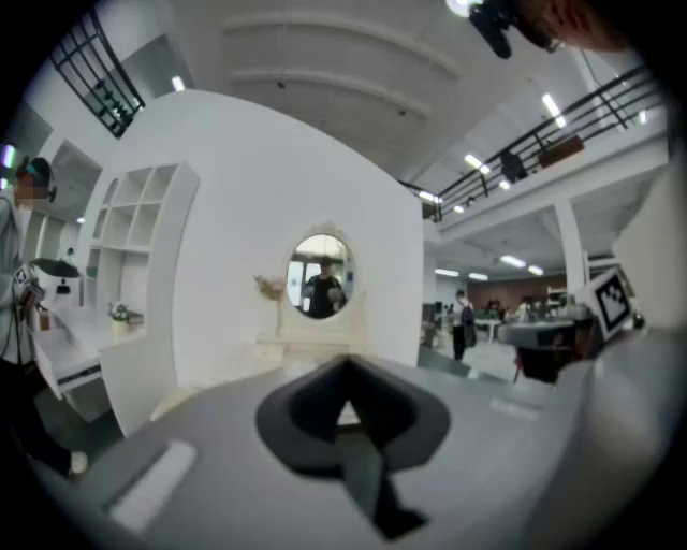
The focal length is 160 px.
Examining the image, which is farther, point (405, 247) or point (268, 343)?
point (405, 247)

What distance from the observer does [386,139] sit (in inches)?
145.86

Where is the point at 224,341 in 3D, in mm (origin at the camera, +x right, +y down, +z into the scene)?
(-778, 428, 874)

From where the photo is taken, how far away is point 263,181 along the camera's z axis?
1014mm

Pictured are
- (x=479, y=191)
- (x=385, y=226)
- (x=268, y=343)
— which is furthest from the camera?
(x=479, y=191)

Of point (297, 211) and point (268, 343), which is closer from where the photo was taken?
point (268, 343)

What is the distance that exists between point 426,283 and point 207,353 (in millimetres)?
5616

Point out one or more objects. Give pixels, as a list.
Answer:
- mirror (319, 276)

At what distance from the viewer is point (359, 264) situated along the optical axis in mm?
1096

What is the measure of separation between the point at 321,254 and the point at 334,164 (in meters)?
0.75

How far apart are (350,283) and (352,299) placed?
0.380ft

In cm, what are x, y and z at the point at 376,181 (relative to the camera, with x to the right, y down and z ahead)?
(26.7, -79.3, 123.2)

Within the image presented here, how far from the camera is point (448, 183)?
13.874 ft

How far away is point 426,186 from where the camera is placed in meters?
4.29

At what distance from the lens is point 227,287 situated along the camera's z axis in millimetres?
911

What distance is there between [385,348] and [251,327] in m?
0.94

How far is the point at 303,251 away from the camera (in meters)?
1.06

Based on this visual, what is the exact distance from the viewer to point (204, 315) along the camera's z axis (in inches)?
33.76
